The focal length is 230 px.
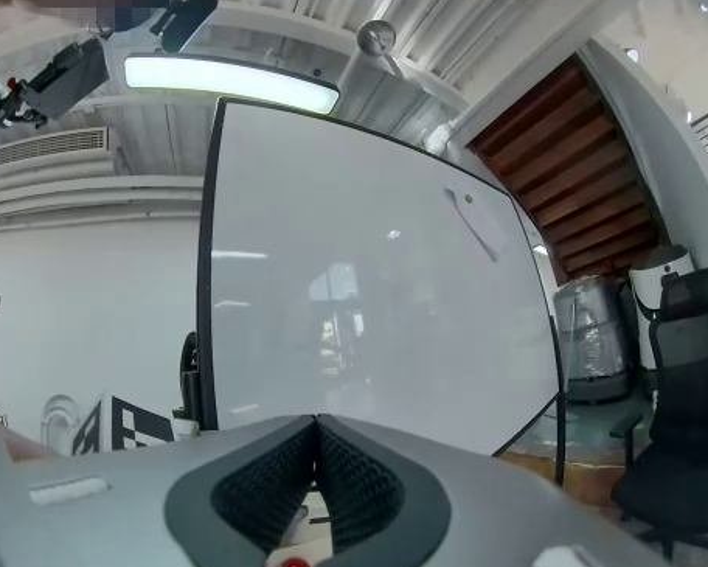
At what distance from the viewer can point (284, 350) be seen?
12.37 inches

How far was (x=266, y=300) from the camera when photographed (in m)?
0.324

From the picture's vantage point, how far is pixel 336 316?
375 mm

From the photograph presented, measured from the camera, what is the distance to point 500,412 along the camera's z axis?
1.715ft

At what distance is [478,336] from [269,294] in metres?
0.505

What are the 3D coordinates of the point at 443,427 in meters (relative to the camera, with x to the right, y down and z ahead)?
(0.187, 0.284, 0.415)

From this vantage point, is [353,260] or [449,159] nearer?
[353,260]

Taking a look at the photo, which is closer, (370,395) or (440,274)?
(370,395)

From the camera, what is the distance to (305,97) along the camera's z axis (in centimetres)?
116.4

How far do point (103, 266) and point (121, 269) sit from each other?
0.654ft

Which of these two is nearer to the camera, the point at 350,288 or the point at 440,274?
the point at 350,288

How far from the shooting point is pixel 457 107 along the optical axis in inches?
60.31

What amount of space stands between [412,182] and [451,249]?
0.206 m

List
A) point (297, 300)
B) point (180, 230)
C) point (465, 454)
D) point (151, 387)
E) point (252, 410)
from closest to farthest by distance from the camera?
point (465, 454)
point (252, 410)
point (297, 300)
point (151, 387)
point (180, 230)

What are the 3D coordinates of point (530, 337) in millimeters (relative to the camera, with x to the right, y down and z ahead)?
(606, 172, 710)

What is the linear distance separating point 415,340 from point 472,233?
43.5 cm

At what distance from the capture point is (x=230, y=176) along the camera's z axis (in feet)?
1.179

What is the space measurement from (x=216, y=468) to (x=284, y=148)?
52.9 cm

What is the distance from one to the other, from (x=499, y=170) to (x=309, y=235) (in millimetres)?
2372

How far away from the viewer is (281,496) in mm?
69

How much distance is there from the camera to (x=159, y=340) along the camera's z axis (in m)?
1.483

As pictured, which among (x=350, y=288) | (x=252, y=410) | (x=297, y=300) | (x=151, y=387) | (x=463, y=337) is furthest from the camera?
(x=151, y=387)

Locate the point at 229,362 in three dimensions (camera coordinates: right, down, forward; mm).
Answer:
(-163, 104, 269)
